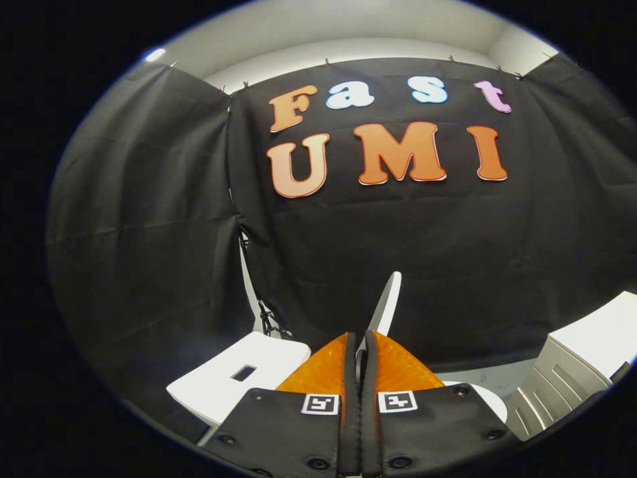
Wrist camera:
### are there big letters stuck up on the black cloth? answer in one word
yes

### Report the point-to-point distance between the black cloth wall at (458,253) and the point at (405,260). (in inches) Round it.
Estimated: 10 in.

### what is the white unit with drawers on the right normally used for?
it's normally used for storing things.

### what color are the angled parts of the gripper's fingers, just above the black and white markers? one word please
orange

